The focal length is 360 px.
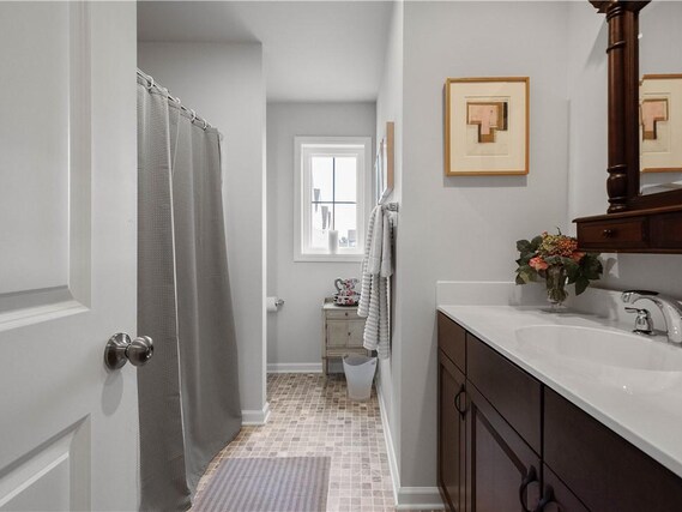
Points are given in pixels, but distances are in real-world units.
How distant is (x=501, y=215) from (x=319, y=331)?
2183mm

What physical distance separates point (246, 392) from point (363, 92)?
8.24 ft

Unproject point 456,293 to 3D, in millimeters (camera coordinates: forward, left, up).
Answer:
(1567, -503, -162)

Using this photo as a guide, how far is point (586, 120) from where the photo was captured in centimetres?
143

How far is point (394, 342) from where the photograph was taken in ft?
6.01

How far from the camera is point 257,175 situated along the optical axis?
93.8 inches

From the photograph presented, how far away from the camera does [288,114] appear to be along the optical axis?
3346 millimetres

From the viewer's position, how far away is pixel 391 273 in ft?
5.66

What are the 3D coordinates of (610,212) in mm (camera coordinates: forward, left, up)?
(1127, -859, 137)

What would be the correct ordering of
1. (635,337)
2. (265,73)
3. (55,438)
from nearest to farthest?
(55,438)
(635,337)
(265,73)

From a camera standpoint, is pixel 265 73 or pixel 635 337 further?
pixel 265 73

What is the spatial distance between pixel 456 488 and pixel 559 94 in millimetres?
1649

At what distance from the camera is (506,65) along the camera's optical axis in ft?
5.10

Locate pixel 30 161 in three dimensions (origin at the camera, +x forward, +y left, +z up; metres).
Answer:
(0.49, 0.40, 0.12)

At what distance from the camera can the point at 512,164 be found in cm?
155

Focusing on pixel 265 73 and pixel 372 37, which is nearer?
pixel 372 37

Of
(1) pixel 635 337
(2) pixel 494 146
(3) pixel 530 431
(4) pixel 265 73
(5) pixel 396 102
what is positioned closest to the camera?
(3) pixel 530 431

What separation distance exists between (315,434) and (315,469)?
0.36m

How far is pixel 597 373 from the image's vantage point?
830 mm

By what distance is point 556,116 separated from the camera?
155cm

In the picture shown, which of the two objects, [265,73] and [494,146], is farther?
[265,73]

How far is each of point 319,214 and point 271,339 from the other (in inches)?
48.9

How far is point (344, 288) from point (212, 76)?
6.14 ft
